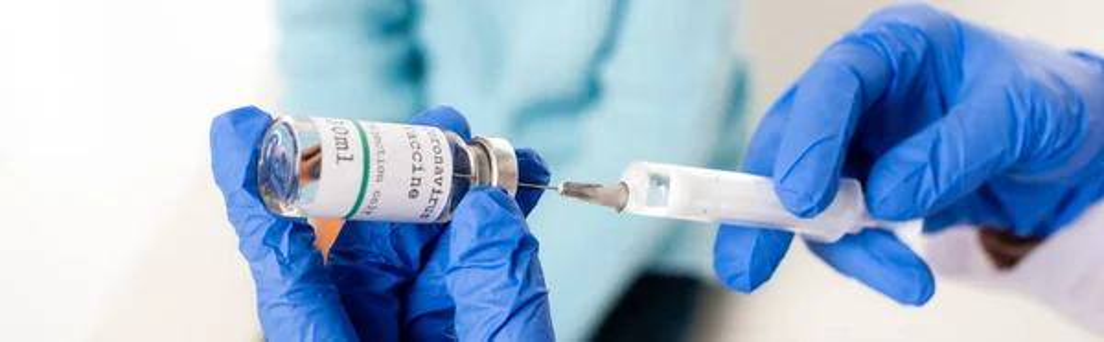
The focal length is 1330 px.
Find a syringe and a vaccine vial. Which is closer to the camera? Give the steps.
Syringe: pixel (720, 199), depth ≈ 31.8 cm
Vaccine vial: pixel (376, 170), depth ≈ 26.1 cm
Depths: 26.1 < 31.8
Closer: vaccine vial
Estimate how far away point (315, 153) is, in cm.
25.8
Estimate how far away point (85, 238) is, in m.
0.327
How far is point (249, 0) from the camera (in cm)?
34.0
